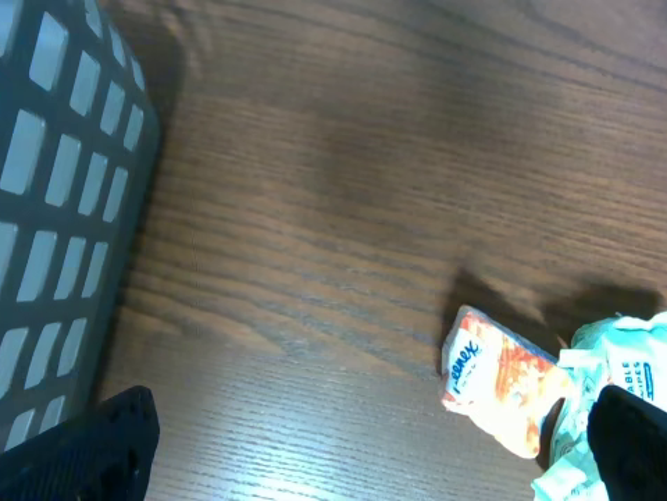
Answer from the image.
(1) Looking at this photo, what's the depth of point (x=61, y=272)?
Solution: Roughly 19.6 centimeters from the viewpoint.
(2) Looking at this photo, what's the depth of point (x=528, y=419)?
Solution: Roughly 20.9 centimeters from the viewpoint.
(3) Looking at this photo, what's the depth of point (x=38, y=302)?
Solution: Roughly 18.5 centimeters from the viewpoint.
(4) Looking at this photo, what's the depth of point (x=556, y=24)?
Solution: Roughly 26.8 centimeters from the viewpoint.
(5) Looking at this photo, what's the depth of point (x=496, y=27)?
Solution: Roughly 27.0 centimeters from the viewpoint.
